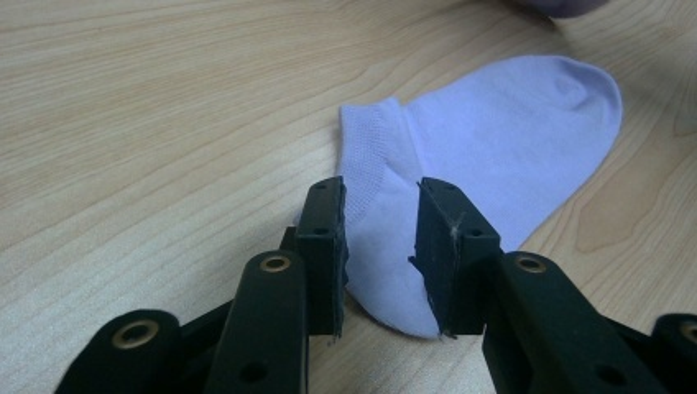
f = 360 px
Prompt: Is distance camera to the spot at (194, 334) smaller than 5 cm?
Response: Nope.

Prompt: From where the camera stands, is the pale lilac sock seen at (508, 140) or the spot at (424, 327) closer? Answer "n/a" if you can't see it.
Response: The spot at (424, 327).

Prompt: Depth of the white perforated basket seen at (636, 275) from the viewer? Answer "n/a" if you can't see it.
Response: n/a

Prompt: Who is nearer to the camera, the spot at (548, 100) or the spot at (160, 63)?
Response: The spot at (160, 63).

